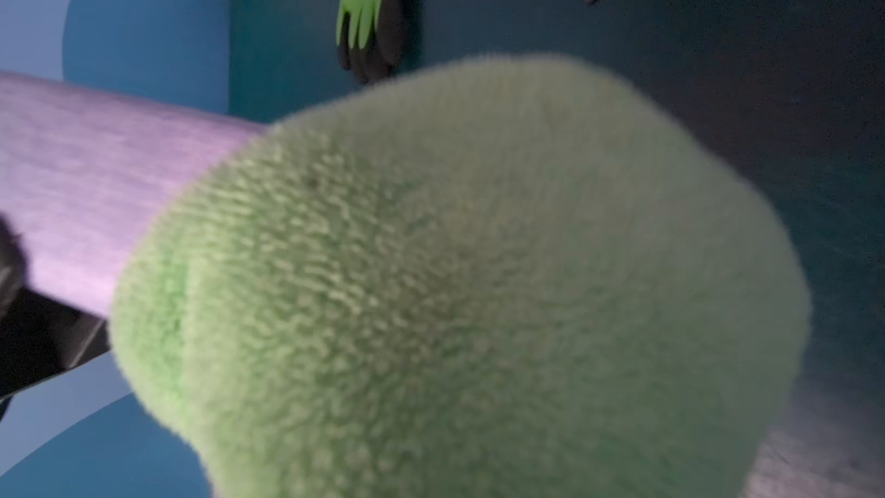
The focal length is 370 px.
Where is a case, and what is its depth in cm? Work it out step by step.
Pixel: (73, 175)
Edge pixels: (64, 302), (108, 92)
Size in the image = sqrt((108 - 64)**2 + (302 - 92)**2) = 215 px
Physical size ~ 4.8 cm
Distance = focal length * physical size / size in the image = 370 * 4.8 / 215 = 8.3 cm
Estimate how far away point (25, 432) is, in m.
0.535
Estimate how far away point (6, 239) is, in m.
0.085
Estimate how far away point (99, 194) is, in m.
0.081
